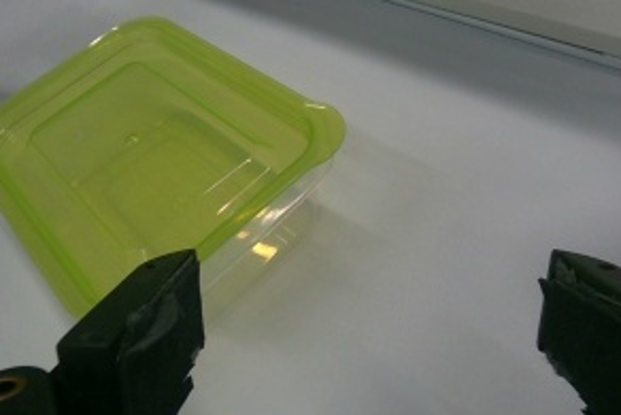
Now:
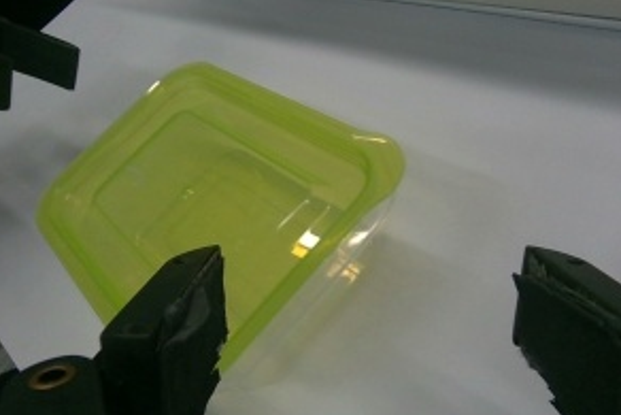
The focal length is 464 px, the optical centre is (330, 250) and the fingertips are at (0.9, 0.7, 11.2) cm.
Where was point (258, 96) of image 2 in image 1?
[212, 55]
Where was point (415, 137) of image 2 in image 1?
[353, 114]
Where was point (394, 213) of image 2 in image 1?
[328, 183]
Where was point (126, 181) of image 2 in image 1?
[67, 127]
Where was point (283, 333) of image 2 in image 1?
[211, 284]
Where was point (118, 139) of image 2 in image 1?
[63, 80]
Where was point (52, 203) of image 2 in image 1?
out of view
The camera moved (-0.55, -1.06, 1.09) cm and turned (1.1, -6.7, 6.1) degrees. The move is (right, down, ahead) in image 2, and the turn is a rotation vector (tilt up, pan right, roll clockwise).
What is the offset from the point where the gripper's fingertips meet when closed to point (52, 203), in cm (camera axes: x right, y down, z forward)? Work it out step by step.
Same point in image 1: out of view, so can't triangulate
Depth by eye ~ 21.0 cm
Right of the camera = (x - centre x) * depth / focal length = (52 - 330) * 21.0 / 464 = -12.6 cm
Down from the camera = (y - centre y) * depth / focal length = (203 - 250) * 21.0 / 464 = -2.1 cm
Offset = (right, down, depth) - fingertips = (-12.6, -2.1, 21.0) - (0.9, 0.7, 11.2) = (-13.5, -2.8, 9.8) cm
Would closing now pinch that exact spot? no
